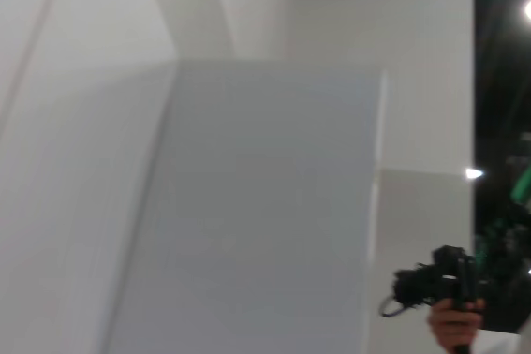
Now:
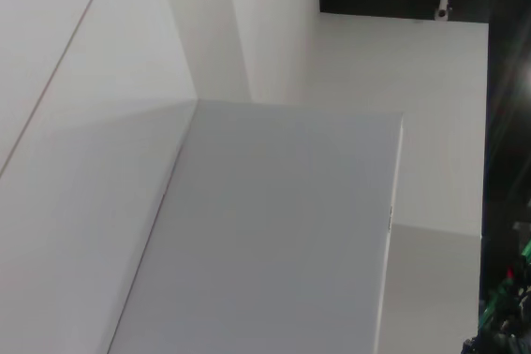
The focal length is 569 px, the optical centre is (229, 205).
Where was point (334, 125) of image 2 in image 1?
[317, 77]
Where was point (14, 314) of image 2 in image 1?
[16, 284]
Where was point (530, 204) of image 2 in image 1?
[523, 138]
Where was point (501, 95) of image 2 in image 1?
[490, 29]
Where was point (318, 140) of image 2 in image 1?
[302, 94]
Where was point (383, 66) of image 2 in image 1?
[368, 9]
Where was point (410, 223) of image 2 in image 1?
[400, 166]
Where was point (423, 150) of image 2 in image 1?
[411, 92]
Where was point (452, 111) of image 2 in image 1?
[439, 51]
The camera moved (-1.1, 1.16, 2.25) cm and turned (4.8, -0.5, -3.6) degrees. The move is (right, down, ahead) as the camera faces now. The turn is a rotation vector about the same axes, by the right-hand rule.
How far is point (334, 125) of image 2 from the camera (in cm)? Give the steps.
Same point in image 1: (317, 77)
Lens distortion: small
Without the rotation = (317, 77) rotated by (-4.8, 0.5, 3.6) degrees = (327, 132)
Shift in x = 327 − 334 = -7 px, too small to triangulate
Estimated depth ≈ 103.6 cm
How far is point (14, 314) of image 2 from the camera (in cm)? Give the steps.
Same point in image 1: (16, 284)
Lens distortion: small
Without the rotation = (16, 284) rotated by (-4.8, 0.5, 3.6) degrees = (13, 319)
Shift in y = 319 − 314 = 5 px, too small to triangulate
Estimated depth ≈ 61.8 cm
